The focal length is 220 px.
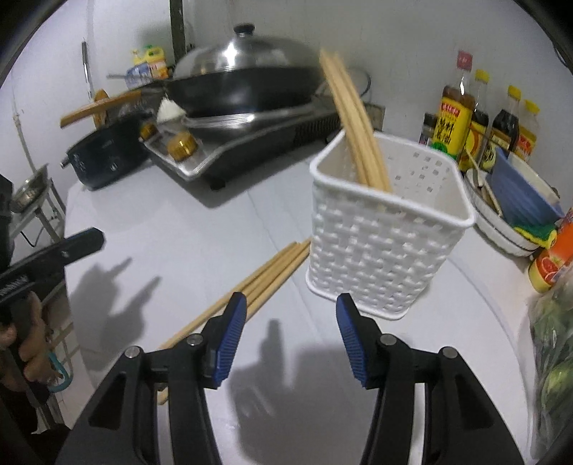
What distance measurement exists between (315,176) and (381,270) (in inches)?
3.00

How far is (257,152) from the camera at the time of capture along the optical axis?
30.9 centimetres

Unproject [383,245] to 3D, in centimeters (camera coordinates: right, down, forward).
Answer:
(5.5, 0.3, 12.0)

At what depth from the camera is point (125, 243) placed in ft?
0.797

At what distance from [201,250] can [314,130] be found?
0.306 meters

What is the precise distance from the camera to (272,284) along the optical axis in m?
0.198

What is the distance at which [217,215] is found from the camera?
0.273m

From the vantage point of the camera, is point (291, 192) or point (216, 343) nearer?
point (216, 343)

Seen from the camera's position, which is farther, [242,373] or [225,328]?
[242,373]

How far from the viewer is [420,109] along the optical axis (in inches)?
15.00

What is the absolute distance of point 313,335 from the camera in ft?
0.547

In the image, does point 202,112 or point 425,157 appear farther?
point 202,112

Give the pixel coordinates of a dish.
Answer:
(509, 229)

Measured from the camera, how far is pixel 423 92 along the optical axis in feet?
1.140

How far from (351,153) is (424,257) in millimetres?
100

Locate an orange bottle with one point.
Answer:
(552,265)

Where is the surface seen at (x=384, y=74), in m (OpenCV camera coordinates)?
(0.228, -0.399, 0.382)

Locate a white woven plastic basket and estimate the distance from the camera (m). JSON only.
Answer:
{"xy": [387, 243], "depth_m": 0.118}

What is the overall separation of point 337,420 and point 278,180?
309mm

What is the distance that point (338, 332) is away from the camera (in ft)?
0.549
